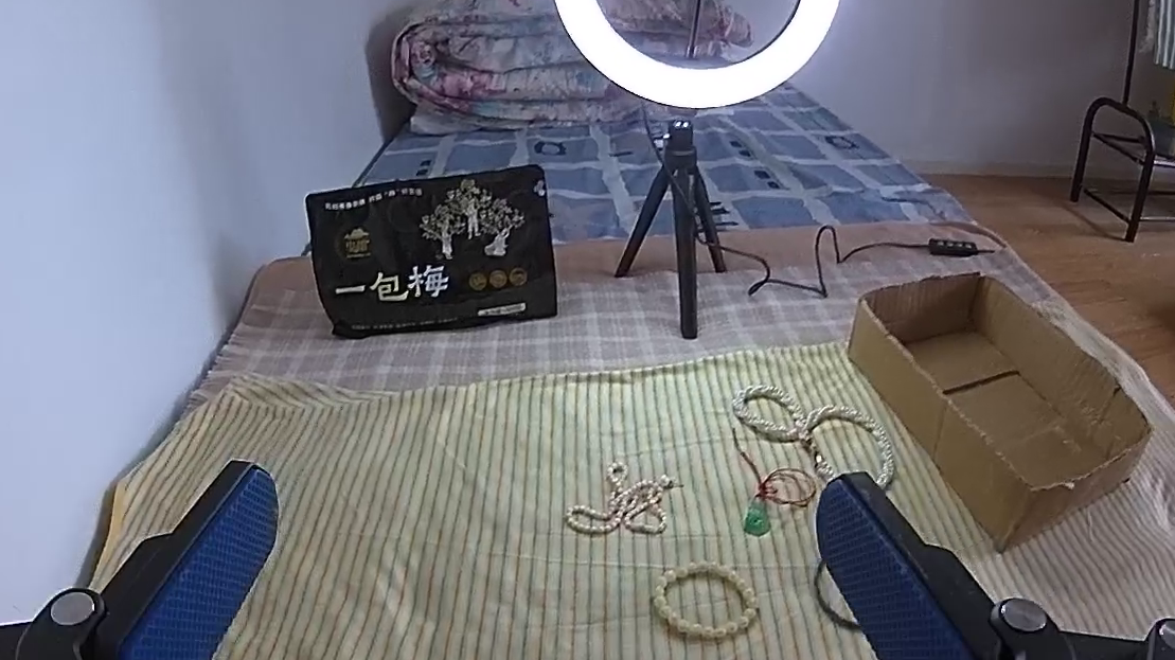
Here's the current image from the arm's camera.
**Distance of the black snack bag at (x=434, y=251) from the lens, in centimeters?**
62.2 cm.

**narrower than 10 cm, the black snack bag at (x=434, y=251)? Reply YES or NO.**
NO.

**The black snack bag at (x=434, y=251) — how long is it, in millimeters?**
234 mm.

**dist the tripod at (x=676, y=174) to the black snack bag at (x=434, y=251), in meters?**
0.243 m.

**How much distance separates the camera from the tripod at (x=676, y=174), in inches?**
24.0 in.

